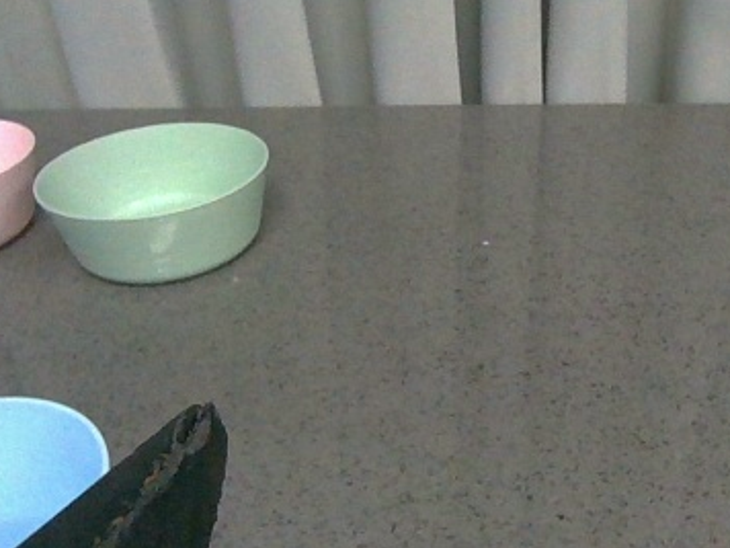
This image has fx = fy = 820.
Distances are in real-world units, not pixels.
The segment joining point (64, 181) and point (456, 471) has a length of 28.0 cm.
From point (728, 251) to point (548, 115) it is 21.2 cm.
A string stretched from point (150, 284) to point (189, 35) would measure 30.3 cm.
